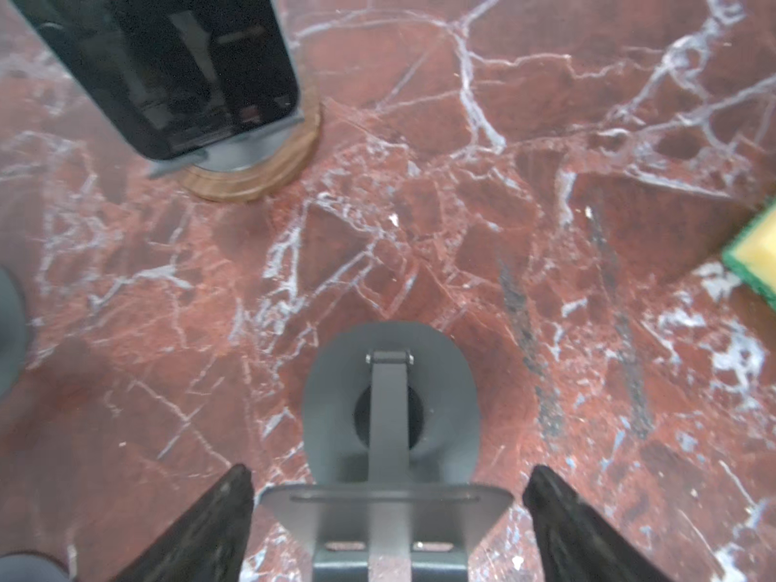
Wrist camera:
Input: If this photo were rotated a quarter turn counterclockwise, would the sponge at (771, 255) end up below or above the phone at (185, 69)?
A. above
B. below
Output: A
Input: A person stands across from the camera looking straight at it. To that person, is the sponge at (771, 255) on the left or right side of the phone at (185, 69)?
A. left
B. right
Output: A
